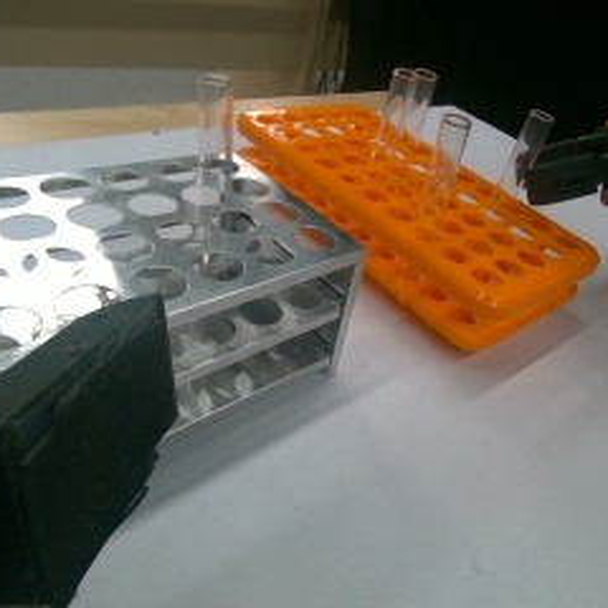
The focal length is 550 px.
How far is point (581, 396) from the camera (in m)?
0.31
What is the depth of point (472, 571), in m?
0.21
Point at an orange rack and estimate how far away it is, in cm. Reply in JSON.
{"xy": [480, 264], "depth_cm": 30.0}
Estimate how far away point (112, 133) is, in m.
0.47
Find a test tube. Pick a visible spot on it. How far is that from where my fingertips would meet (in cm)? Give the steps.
Where the fingertips would meet: pixel (433, 314), depth ≈ 11.2 cm
Test tube: pixel (454, 133), depth ≈ 27.1 cm
Forward = object depth − fingertip depth = 27.1 − 11.2 = 15.9 cm
Right of the fingertips ≈ 2.5 cm
Down from the fingertips ≈ -8.6 cm
Straight-line distance = √(forward² + right² + down²) = √(15.9² + 2.5² + (-8.6)²) = 18.2 cm
